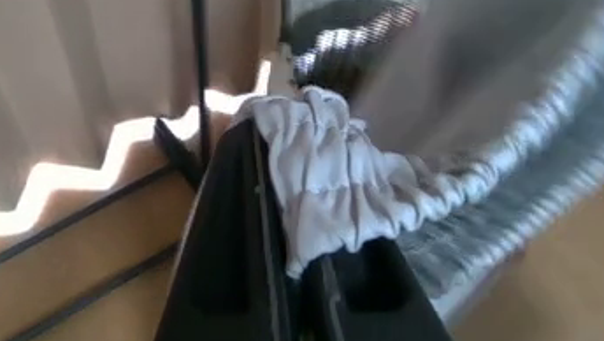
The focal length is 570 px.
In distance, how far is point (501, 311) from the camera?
3.527 ft

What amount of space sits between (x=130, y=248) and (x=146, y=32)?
0.402 m

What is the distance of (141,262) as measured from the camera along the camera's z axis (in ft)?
3.403

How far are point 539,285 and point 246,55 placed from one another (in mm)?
714

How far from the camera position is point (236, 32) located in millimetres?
1116

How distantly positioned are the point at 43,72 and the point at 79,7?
12.4 centimetres

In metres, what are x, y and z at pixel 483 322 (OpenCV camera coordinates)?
(0.317, 0.268, 1.059)

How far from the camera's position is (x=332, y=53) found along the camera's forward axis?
1.108 metres

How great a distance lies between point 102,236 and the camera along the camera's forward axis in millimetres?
1064

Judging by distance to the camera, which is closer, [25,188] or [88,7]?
[88,7]

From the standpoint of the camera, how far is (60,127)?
1001 mm

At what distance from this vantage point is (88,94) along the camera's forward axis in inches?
38.86

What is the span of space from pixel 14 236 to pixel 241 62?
57.1 cm

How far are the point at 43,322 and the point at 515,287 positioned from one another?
0.852 meters

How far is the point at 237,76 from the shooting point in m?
1.221

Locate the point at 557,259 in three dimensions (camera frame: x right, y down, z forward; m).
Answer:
(0.477, 0.167, 1.148)

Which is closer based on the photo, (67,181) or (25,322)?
(25,322)

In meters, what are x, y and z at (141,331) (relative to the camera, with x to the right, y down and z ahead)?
(-0.280, 0.280, 0.975)

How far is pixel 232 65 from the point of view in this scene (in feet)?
3.900

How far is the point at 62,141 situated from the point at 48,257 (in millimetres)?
219

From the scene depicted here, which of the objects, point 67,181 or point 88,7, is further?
point 67,181
